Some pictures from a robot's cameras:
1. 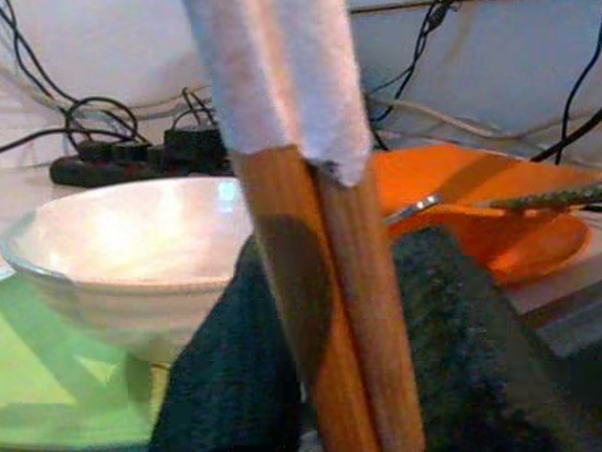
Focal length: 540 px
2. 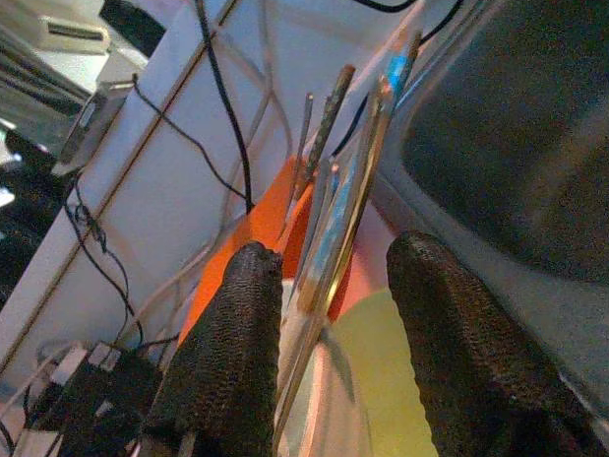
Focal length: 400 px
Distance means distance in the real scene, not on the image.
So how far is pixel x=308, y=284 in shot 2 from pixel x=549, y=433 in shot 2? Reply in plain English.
Approximately 0.065 metres.
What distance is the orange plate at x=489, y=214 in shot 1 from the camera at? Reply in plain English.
About 0.276 metres.
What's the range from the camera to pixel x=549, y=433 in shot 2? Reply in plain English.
Pixel x=549, y=433 in shot 2 sits about 0.054 metres away.
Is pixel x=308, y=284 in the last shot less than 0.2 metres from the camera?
Yes.
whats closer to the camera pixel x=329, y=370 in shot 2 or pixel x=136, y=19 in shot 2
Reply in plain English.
Pixel x=329, y=370 in shot 2 sits closer.
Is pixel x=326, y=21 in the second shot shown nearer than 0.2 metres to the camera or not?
No.
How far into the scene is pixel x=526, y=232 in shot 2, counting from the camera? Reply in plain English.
About 0.358 metres.
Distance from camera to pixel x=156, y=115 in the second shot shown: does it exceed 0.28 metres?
Yes.
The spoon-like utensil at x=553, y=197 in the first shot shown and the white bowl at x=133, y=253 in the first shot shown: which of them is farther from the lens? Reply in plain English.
Probably the white bowl.
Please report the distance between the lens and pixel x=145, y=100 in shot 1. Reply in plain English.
It's 0.742 metres away.
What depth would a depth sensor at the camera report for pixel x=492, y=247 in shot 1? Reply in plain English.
Maybe 0.312 metres.
